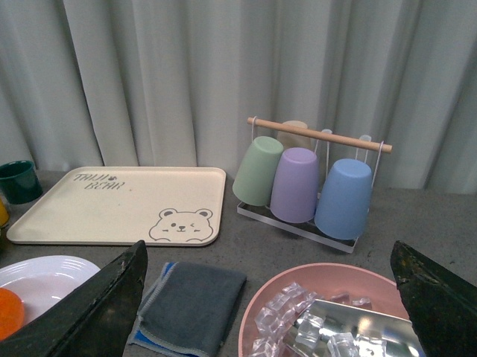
Input: Is the orange located at 12,309 in the direction the gripper goes when it moves left in the camera image?
Output: yes
Input: If this photo were flipped horizontally, would the orange located at 12,309 appear on the right or left side of the gripper?
Output: right
